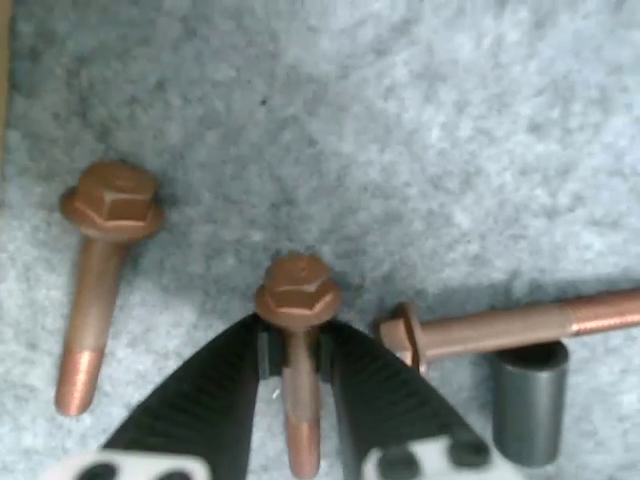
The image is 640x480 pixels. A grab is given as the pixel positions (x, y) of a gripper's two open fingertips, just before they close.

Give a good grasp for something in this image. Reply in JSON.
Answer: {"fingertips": [[28, 285], [164, 317]]}

